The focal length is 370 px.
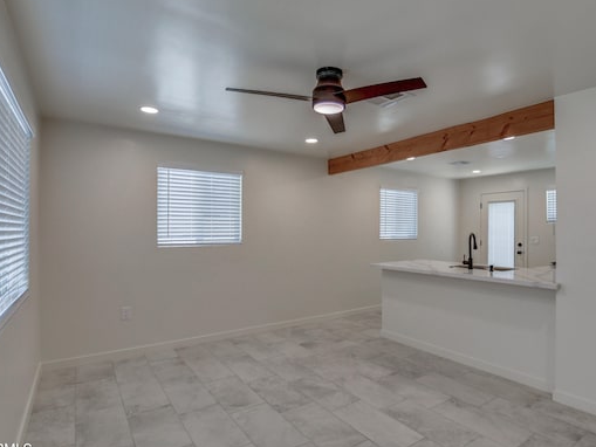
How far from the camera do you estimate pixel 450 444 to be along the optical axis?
2.34 m

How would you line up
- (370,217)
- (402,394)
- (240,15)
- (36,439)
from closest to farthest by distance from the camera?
(240,15)
(36,439)
(402,394)
(370,217)

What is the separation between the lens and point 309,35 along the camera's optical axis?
83.7 inches

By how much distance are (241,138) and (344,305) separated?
9.89 feet

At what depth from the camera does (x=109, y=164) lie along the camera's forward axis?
4129mm

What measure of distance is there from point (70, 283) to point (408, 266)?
11.9ft

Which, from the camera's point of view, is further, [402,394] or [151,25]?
[402,394]

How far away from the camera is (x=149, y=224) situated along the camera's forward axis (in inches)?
170

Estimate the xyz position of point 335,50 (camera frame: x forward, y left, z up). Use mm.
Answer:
(2283, -235, 1059)

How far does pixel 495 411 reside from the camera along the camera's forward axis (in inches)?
108

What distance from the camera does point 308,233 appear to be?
18.0 feet

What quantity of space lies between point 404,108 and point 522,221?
4.59m

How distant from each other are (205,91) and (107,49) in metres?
0.77

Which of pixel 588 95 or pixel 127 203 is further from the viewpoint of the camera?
pixel 127 203

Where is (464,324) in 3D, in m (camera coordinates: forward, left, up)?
(3.76, -1.72, -1.05)

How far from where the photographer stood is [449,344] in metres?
3.91

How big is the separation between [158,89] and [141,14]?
105 centimetres

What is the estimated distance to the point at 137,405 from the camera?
303cm

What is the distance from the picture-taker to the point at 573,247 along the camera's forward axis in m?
2.79

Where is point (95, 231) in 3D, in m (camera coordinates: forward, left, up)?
(4.05, 2.09, -0.08)

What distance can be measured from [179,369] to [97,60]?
2793 millimetres

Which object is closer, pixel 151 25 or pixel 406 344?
pixel 151 25

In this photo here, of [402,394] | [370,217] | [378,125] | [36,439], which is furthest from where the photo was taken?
[370,217]
